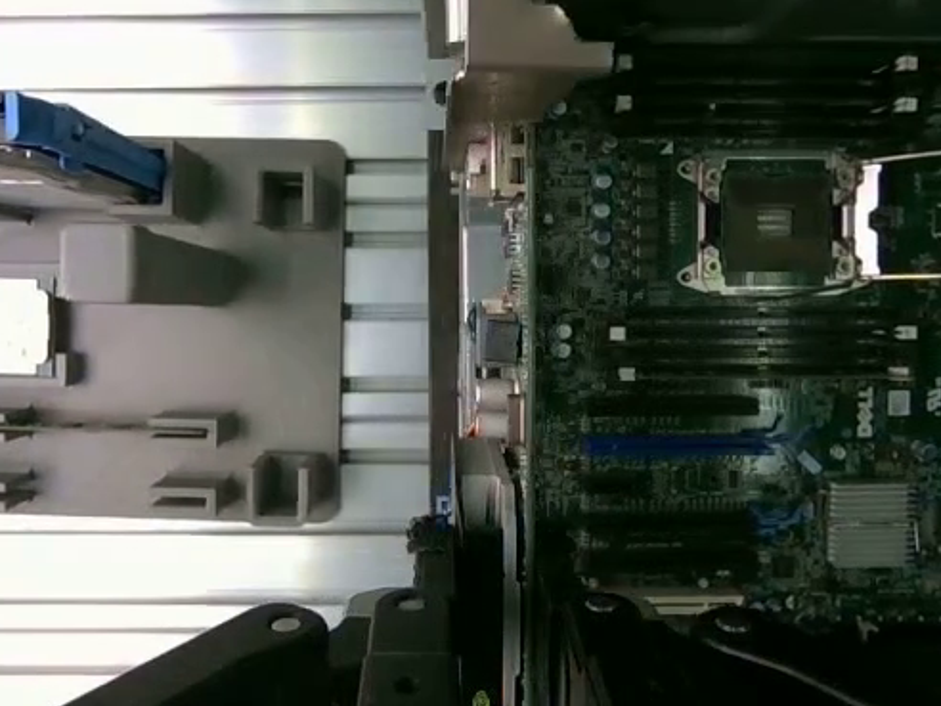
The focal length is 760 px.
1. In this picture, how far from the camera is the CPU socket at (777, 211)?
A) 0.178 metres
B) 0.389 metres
B
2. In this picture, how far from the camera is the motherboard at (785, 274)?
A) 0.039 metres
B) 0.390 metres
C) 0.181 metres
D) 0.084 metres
B
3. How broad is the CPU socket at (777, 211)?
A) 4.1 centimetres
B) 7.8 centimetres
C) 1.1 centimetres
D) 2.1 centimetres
B
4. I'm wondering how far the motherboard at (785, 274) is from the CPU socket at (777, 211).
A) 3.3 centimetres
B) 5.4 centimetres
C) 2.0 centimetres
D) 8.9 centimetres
A
